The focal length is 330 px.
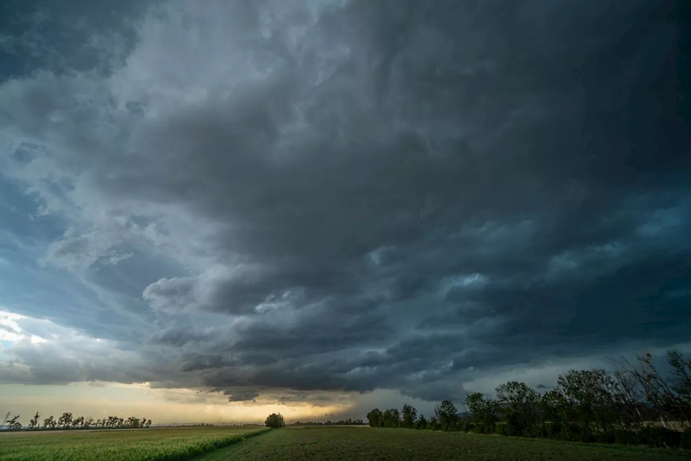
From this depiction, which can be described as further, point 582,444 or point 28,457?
point 582,444

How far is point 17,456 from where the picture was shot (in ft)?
137

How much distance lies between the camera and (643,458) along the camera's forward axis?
3950cm

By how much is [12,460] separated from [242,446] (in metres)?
38.9

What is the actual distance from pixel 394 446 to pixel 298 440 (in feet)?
106

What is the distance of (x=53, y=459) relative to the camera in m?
39.6

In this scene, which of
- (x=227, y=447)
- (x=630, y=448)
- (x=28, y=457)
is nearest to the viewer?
(x=28, y=457)

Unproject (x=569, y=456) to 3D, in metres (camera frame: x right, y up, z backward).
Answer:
(27.81, -28.11, -41.50)

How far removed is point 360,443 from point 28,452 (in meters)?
51.9

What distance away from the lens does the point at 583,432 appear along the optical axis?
66938mm

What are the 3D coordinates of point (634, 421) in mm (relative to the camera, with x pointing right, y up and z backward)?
(66322, -43801, -76750)

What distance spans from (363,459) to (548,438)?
61.9 m

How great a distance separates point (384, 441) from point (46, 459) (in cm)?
5630

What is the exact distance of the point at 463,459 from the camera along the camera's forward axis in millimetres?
38875

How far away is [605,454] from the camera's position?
43.8 m

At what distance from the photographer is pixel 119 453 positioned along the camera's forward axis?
44750mm

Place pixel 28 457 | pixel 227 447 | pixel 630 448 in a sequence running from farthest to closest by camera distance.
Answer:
pixel 227 447, pixel 630 448, pixel 28 457

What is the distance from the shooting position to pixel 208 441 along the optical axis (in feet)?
198

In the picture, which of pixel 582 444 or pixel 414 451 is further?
pixel 582 444

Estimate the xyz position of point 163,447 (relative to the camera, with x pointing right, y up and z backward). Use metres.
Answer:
(-26.52, -31.68, -48.75)

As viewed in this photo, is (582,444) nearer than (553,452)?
No

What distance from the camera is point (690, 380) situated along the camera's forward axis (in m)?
69.1

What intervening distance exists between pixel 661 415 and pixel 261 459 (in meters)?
88.6
